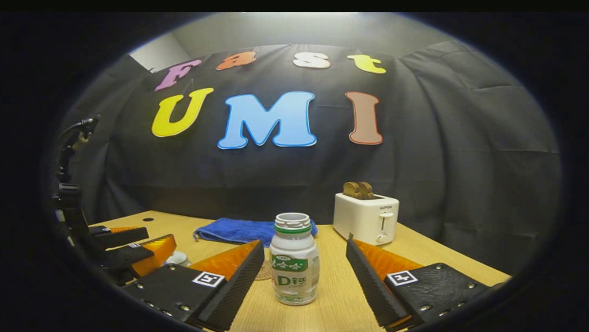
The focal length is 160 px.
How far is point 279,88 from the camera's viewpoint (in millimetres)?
573

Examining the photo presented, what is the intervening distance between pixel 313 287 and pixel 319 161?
0.454 m

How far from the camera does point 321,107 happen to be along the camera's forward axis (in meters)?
0.565

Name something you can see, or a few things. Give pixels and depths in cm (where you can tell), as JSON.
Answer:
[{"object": "bottle", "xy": [294, 260], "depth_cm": 15.2}, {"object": "round coaster", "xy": [262, 273]}, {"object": "teapot", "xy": [178, 258]}]

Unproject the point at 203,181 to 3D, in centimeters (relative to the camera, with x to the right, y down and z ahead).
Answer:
(-36.3, 5.8, 57.1)

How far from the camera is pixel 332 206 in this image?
551 mm

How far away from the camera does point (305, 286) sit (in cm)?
14.9

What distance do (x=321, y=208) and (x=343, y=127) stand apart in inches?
13.50

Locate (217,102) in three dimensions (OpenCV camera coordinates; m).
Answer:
(-0.324, -0.324, 0.584)

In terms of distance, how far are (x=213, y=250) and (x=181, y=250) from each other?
0.101 meters

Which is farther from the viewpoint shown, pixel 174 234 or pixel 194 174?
pixel 194 174

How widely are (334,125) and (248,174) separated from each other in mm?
369

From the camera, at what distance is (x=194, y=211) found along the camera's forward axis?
0.569 meters

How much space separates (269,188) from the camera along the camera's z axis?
562mm

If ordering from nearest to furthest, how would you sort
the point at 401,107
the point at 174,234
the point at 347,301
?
the point at 347,301 < the point at 174,234 < the point at 401,107

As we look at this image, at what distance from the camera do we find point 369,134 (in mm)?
555

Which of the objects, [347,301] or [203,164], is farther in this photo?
[203,164]

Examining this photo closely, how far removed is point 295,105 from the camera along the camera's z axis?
0.568 meters
